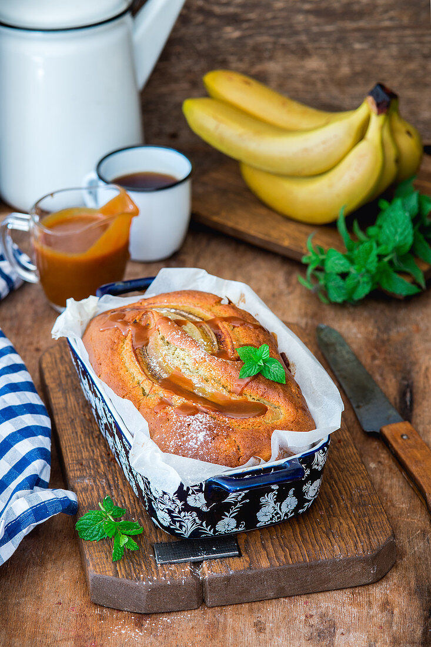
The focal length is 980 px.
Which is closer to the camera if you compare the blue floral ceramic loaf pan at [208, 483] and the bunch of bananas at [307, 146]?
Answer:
blue floral ceramic loaf pan
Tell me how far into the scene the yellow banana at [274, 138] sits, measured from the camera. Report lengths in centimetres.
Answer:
93.8
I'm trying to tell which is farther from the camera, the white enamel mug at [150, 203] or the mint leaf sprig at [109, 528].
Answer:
white enamel mug
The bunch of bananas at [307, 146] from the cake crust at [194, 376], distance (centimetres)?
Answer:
30.4
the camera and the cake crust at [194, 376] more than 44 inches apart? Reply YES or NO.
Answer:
NO
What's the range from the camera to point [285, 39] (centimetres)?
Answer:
107.2
